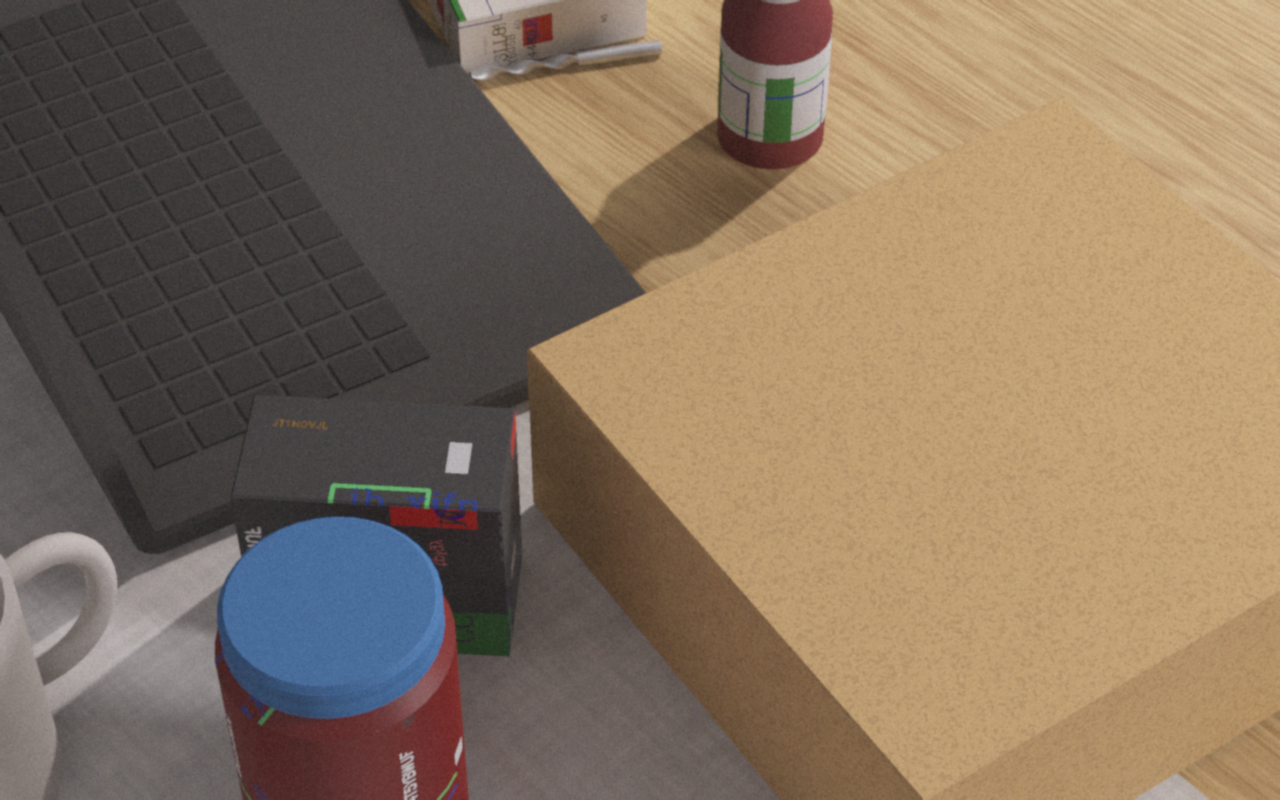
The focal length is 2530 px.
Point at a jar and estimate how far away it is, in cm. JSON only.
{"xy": [340, 667], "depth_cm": 72.3}
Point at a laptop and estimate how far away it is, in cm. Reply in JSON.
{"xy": [265, 231], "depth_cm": 100.2}
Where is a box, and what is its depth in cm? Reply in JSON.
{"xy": [399, 486], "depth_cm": 82.5}
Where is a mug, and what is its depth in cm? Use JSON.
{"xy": [28, 674], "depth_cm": 79.6}
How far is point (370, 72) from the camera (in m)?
1.07
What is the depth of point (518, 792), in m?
0.84
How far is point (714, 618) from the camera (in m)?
0.82
